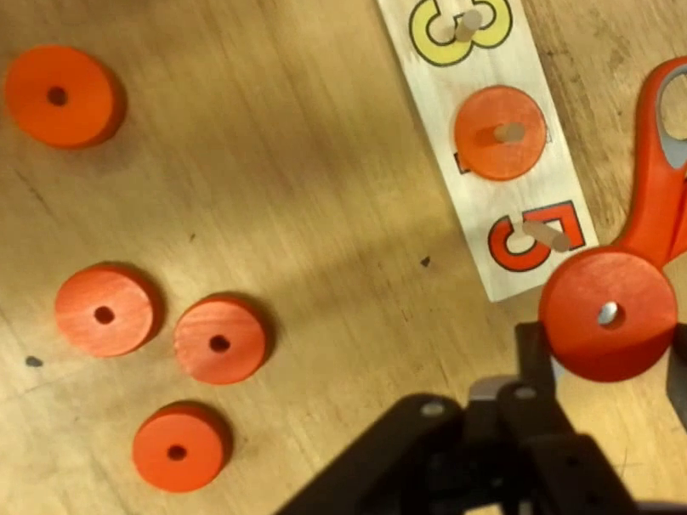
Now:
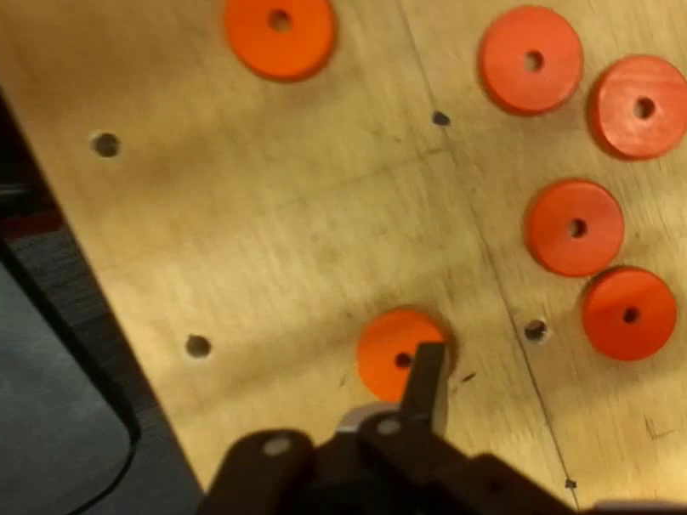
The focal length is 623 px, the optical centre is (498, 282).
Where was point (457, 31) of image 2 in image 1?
[38, 287]
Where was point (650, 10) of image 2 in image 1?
[224, 254]
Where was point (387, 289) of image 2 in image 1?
[3, 512]
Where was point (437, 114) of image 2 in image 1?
[29, 358]
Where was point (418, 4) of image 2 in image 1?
out of view
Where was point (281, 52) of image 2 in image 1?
out of view
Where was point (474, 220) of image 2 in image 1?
[81, 444]
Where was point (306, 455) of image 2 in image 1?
on the gripper
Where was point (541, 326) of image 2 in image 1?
out of view
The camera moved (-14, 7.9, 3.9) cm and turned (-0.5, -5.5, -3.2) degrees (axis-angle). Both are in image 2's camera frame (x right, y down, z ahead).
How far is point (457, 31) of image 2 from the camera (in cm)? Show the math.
In image 1: (38, 287)
Lens distortion: small
Corrected for the turn = (38, 287) rotated by (0.5, 5.5, 3.2) degrees = (125, 259)
Shift in x = 125 - 457 = -332 px
Pixels from centre = 125 - 498 = -373 px
Depth = (focal length * move right - pixels from centre * move ahead) / shift = (623 * (-14) - (-373) * 3.9) / (-332) = (-8722 - (-1454.7)) / (-332) = -7267.3 / (-332) = 21.9 cm
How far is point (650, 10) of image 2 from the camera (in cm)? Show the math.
In image 1: (224, 254)
Lens distortion: small
Corrected for the turn = (224, 254) rotated by (0.5, 5.5, 3.2) degrees = (295, 237)
Shift in x = 295 - 650 = -355 px
Pixels from centre = 295 - 498 = -203 px
Depth = (focal length * move right - pixels from centre * move ahead) / shift = (623 * (-14) - (-203) * 3.9) / (-355) = (-8722 - (-791.7)) / (-355) = -7930.3 / (-355) = 22.3 cm
